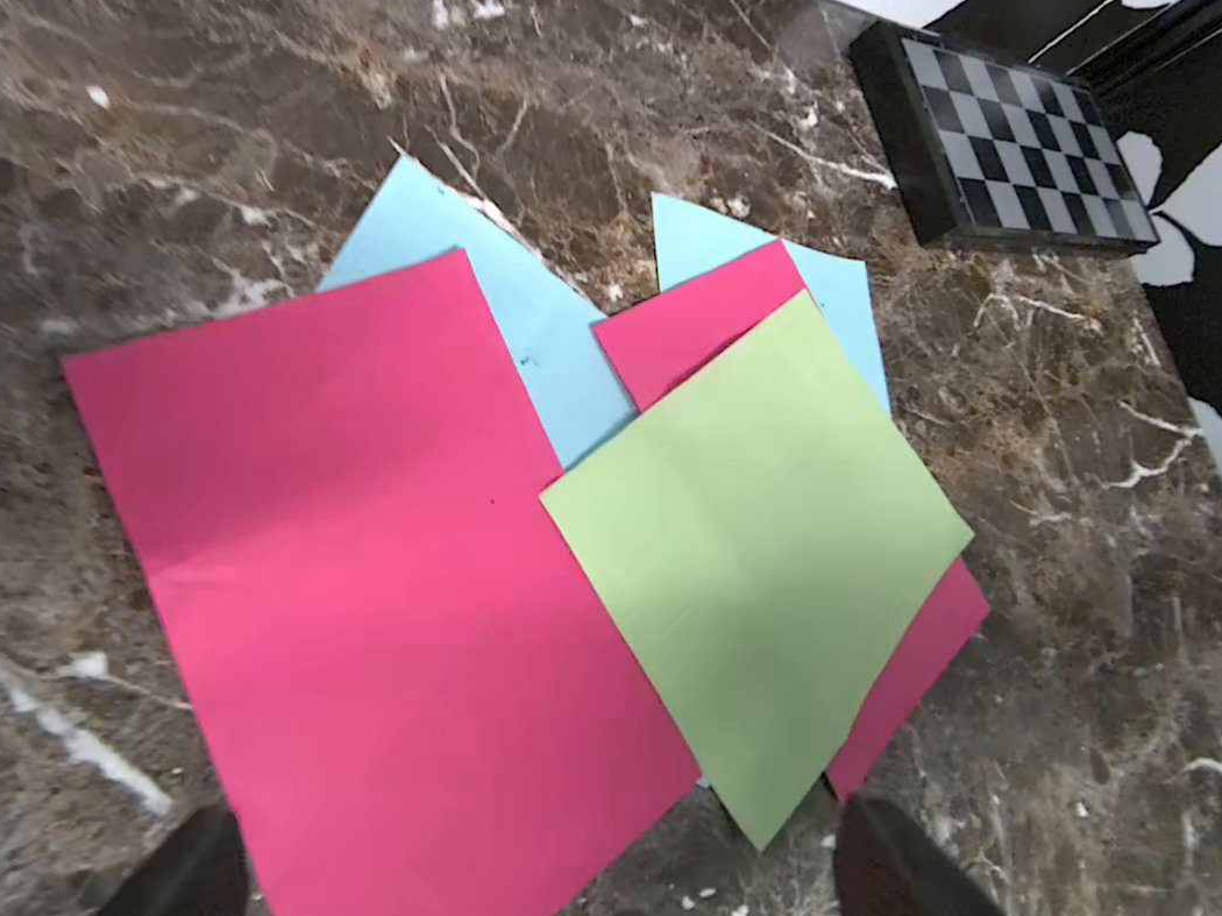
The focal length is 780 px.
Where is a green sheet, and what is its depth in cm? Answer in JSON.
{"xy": [764, 530], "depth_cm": 34.5}
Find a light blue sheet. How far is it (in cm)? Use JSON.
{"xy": [702, 239], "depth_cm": 39.4}
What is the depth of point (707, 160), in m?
0.417
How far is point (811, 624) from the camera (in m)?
0.339
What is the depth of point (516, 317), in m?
0.320
